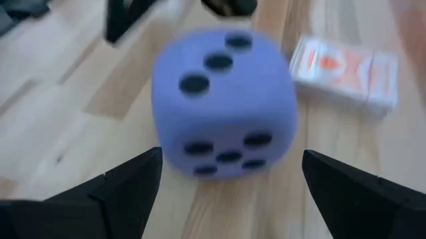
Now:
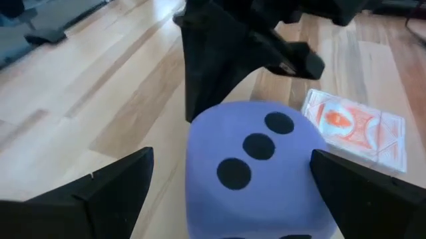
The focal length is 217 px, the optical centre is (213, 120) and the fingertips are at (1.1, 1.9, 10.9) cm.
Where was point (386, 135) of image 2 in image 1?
[378, 73]
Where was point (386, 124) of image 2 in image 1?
[378, 63]
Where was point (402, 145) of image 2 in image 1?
[393, 82]
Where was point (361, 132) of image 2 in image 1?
[352, 73]
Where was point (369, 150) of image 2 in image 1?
[360, 89]
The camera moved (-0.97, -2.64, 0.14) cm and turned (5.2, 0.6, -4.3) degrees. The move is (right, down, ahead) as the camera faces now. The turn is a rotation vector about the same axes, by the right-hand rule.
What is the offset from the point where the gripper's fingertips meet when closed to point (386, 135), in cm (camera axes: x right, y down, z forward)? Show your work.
Same point in image 1: (378, 73)
Lens distortion: small
With the camera's turn undone = (378, 73) rotated by (-5.2, -0.6, 4.3) degrees = (375, 106)
Parallax in y = 106 - 135 = -29 px
Pixels from centre = 106 - 120 = -14 px
Depth = (focal length · move down - pixels from centre · move ahead) / parallax = (217 · (-2.64) - (-14) · 0.14) / (-29) = (-572.88 - (-1.96)) / (-29) = -570.92 / (-29) = 19.7 cm
Right of the camera ≈ 15.9 cm
Down from the camera ≈ 1.4 cm
From the fingertips = (right, down, depth) - fingertips = (15.9, 1.4, 19.7) - (1.1, 1.9, 10.9) = (14.8, -0.5, 8.8) cm
Is that point where the fingertips would close? no
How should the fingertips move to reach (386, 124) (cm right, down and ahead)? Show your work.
Same point in image 1: (378, 63)
Lens distortion: small
With the camera's turn undone = (378, 63) rotated by (-5.2, -0.6, 4.3) degrees = (375, 96)
Parallax in y = 96 - 124 = -28 px
Pixels from centre = 96 - 120 = -24 px
Depth = (focal length · move down - pixels from centre · move ahead) / parallax = (217 · (-2.64) - (-24) · 0.14) / (-28) = (-572.88 - (-3.36)) / (-28) = -569.52 / (-28) = 20.3 cm
Right of the camera ≈ 16.4 cm
Down from the camera ≈ 0.4 cm
From the fingertips = (right, down, depth) - fingertips = (16.4, 0.4, 20.3) - (1.1, 1.9, 10.9) = (15.3, -1.5, 9.4) cm
Is that point where the fingertips would close? no
